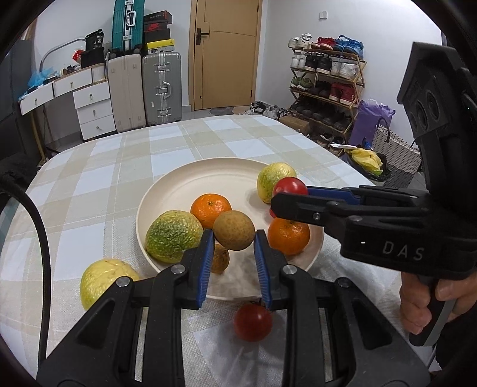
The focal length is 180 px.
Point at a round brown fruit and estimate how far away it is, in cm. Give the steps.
Pixel: (234, 230)
Edges: (218, 216), (250, 244)
Apparent span = √((250 - 218)² + (244 - 216)²) = 43 px
Actual span ≈ 3.2 cm
Distance = focal length · actual span / apparent span = 180 · 3.2 / 43 = 13.4 cm
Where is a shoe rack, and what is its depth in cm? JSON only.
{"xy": [351, 58], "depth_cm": 112.4}
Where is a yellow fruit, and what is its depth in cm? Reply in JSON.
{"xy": [101, 273], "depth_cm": 10.7}
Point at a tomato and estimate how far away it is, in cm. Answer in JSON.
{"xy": [252, 320], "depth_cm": 11.4}
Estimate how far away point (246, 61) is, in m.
2.552
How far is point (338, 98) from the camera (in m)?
1.431
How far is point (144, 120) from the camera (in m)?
1.693
